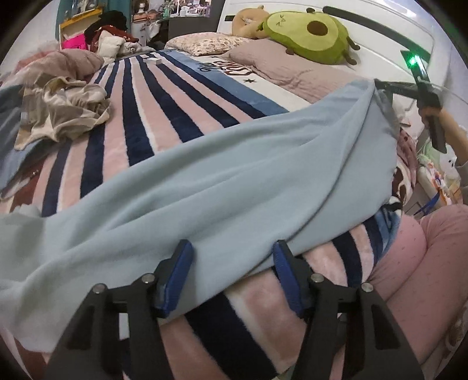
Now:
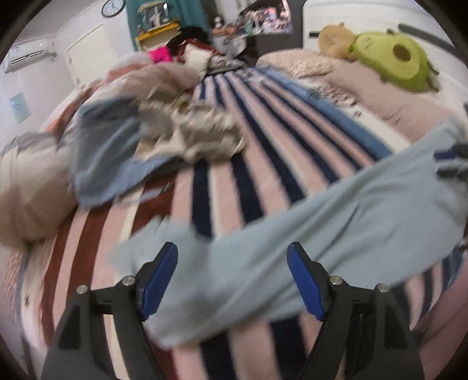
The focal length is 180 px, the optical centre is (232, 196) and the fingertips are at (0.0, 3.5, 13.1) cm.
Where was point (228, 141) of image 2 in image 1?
[90, 113]
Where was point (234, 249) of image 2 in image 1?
[63, 224]
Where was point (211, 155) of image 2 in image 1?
[72, 129]
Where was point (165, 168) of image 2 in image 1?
[39, 154]
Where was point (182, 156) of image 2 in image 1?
[49, 136]
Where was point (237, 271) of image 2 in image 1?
[60, 248]
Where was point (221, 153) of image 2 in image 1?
[80, 126]
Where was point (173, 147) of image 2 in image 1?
[45, 129]
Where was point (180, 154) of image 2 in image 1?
[47, 134]
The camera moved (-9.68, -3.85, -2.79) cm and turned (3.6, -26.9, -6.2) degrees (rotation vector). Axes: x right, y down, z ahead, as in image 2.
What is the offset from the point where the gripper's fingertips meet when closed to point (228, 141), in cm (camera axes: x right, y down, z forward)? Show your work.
Match in image 1: (90, 113)
Lens distortion: too large to triangulate
Depth ≈ 32.3 cm
Right of the camera ≈ -0.6 cm
Down from the camera ≈ -10.3 cm
Offset = (right, down, depth) − fingertips = (-0.6, -10.3, 32.3) − (0.0, 3.5, 13.1) = (-0.6, -13.8, 19.2) cm
Between the fingers? no
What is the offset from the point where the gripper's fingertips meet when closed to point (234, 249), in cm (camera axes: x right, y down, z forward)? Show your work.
Match in image 1: (63, 224)
Lens distortion: too large to triangulate
Depth ≈ 19.9 cm
Right of the camera ≈ 0.3 cm
Down from the camera ≈ 6.0 cm
Offset = (right, down, depth) − fingertips = (0.3, 6.0, 19.9) − (0.0, 3.5, 13.1) = (0.3, 2.5, 6.8) cm
Between the fingers? no
